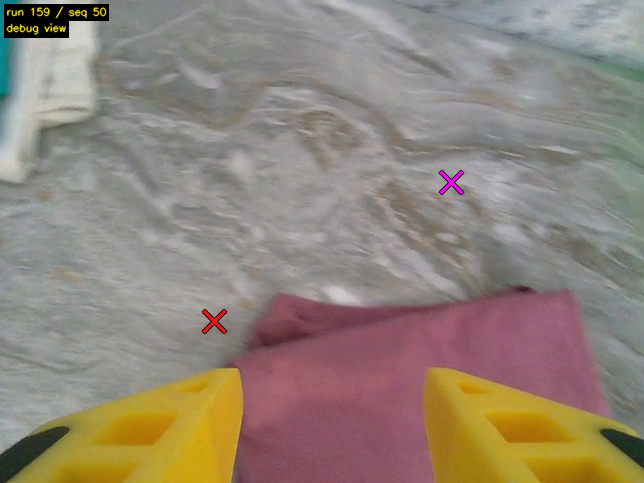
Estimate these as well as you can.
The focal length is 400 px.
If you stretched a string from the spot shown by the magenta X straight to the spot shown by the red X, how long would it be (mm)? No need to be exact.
It's about 206 millimeters.

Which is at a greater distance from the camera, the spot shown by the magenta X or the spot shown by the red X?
That's the spot shown by the magenta X.

